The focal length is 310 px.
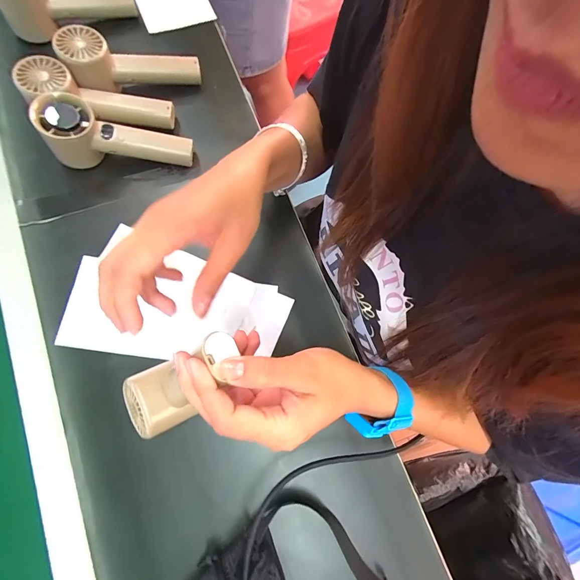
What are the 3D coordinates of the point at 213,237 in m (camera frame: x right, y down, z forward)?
(-0.051, -0.035, 0.205)

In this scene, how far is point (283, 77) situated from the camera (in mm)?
823

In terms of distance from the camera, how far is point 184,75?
15.79 inches

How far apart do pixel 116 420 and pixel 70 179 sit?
28.3 cm

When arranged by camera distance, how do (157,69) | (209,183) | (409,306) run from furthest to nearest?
(157,69) > (409,306) > (209,183)

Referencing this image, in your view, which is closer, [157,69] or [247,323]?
[247,323]

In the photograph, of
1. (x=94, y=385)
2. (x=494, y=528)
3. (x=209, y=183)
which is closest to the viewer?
(x=209, y=183)

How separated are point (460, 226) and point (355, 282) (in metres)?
0.114

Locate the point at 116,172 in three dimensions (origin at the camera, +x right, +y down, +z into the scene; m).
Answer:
(-0.213, -0.144, 0.377)

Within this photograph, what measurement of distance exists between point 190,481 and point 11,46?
1.880 ft

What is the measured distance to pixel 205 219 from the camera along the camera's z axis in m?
0.201

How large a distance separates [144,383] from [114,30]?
0.474 m

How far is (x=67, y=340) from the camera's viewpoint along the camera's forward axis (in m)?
0.324

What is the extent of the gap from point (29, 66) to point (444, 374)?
1.692ft

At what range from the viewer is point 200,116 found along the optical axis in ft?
1.426

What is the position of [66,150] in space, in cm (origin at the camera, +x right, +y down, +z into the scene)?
(-24.7, -15.4, 33.9)

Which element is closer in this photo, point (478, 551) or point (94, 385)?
point (94, 385)

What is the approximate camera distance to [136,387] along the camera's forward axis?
0.874ft

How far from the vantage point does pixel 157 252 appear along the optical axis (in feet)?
0.620

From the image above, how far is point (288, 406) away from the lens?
193 mm

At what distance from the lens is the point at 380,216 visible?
247mm

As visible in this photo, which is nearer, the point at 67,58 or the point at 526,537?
the point at 67,58

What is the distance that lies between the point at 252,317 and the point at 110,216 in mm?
207
